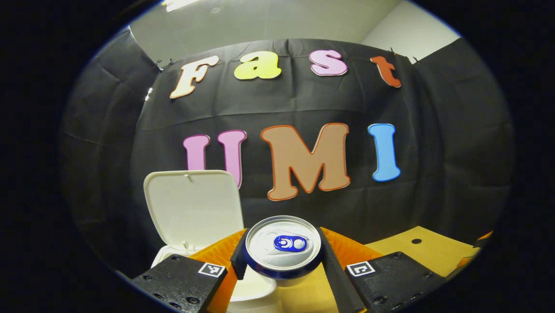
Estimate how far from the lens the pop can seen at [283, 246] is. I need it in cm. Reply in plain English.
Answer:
Maybe 10.1 cm.
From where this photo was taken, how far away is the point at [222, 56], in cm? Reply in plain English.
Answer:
65.6 cm from the camera.
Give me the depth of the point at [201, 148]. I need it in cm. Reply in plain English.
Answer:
I'd say 57.5 cm.
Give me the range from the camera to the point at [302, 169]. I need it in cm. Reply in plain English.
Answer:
53.5 cm.
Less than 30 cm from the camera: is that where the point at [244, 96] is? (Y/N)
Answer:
N.
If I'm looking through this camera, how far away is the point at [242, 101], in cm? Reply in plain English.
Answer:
It's 58.8 cm away.
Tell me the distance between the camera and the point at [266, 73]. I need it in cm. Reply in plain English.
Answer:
60.8 cm.
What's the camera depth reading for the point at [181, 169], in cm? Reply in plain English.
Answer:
58.3 cm from the camera.
